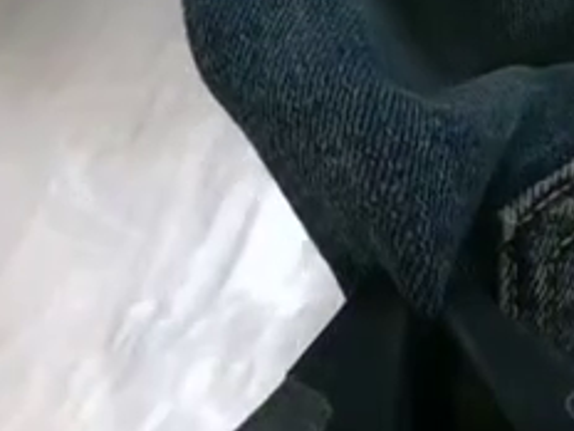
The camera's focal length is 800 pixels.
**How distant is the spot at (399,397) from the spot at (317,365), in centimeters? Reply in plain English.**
The distance from the spot at (317,365) to the spot at (399,397) is 0.9 cm.

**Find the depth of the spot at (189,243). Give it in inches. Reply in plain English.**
Seen from the camera, the spot at (189,243) lies at a depth of 11.5 in.

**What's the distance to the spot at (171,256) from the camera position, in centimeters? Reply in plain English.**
The depth of the spot at (171,256) is 29.3 cm.

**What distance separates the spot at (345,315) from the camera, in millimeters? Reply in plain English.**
The distance from the camera to the spot at (345,315) is 92 mm.

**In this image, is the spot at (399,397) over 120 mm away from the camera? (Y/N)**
N

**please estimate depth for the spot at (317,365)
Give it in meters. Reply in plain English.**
The estimated depth of the spot at (317,365) from the camera is 0.078 m.

